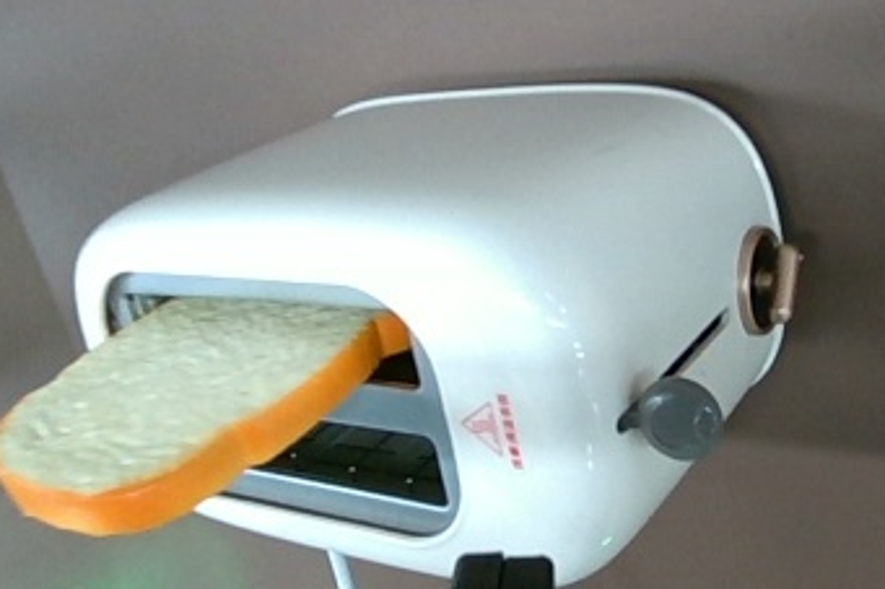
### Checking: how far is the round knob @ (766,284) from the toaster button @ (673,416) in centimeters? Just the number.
10.0

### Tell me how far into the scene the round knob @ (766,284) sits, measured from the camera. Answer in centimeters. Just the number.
35.8

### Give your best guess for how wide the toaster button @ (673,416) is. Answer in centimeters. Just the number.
2.3

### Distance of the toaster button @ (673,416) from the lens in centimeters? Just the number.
27.4

